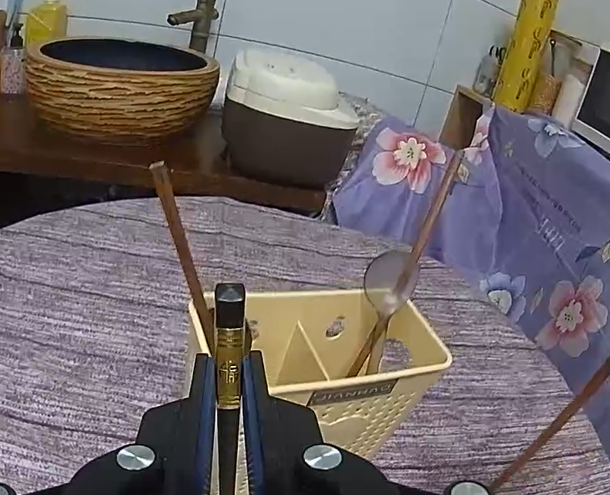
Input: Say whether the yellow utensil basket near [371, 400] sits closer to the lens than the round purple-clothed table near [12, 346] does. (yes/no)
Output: Yes
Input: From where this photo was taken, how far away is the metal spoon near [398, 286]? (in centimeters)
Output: I'd estimate 29.2 centimeters.
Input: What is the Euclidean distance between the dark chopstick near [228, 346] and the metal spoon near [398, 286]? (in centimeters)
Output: Approximately 19.0 centimeters.
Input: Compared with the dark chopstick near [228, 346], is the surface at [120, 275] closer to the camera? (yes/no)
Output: No
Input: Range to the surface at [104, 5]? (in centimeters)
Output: Somewhere near 95.8 centimeters.
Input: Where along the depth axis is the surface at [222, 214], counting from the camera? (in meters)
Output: Approximately 0.646 meters.
